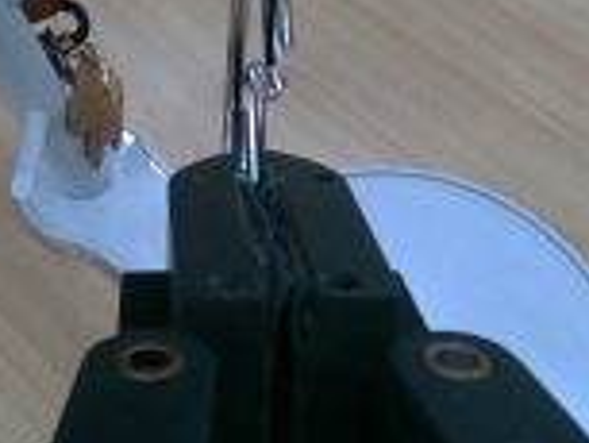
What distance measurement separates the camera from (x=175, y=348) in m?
0.07

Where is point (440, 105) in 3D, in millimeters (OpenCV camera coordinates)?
(60, -49, 359)

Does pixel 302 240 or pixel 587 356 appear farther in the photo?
pixel 587 356

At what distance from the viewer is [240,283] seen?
83 millimetres

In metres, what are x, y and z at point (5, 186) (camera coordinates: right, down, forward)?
(-0.127, -0.015, 0.355)

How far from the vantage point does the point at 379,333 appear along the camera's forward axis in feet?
0.27

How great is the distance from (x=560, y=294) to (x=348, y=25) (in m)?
0.15

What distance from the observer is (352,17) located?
14.85 inches

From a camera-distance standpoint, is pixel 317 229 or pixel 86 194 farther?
pixel 86 194

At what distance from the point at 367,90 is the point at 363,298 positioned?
290 mm

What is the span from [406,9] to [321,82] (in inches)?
2.04

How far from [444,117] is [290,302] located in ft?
0.93

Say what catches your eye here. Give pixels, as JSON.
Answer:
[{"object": "silver key ring", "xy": [256, 36]}]

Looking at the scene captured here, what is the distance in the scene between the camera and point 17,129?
0.36 m

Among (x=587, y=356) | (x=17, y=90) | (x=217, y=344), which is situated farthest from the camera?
(x=587, y=356)

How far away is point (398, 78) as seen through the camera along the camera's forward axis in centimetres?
36.5

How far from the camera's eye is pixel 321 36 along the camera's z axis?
1.227 ft

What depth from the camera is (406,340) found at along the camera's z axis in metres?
0.08
